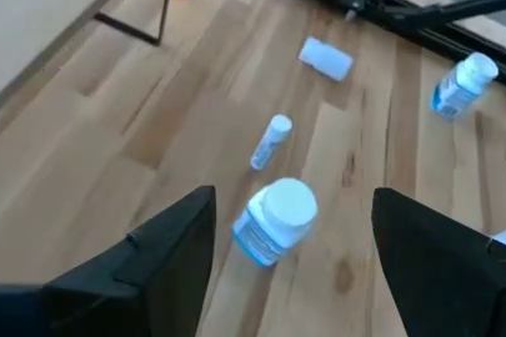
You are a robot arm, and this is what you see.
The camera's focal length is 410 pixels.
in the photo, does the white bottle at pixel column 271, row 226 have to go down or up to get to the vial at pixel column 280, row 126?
Up
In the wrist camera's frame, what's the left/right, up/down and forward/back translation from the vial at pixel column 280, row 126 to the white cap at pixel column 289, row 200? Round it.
0 inches to the right, then 2 inches down, then 2 inches back
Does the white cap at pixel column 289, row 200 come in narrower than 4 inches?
Yes
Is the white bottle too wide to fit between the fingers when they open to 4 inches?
No
